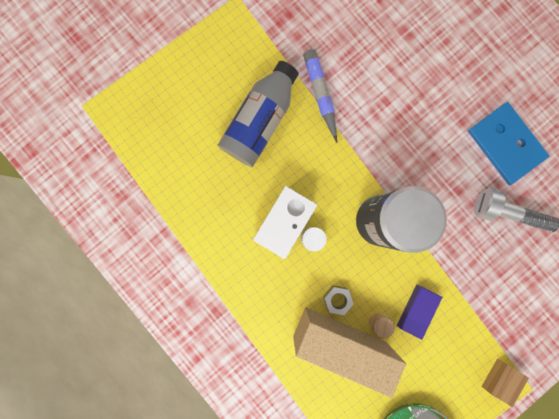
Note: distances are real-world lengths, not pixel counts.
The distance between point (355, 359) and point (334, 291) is 8.7cm.
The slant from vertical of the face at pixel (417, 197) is 90°.
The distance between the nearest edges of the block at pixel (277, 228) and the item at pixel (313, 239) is 0.5cm.
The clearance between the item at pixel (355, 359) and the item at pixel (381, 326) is 0.6cm.
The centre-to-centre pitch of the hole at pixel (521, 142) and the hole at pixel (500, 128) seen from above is 3.3cm.
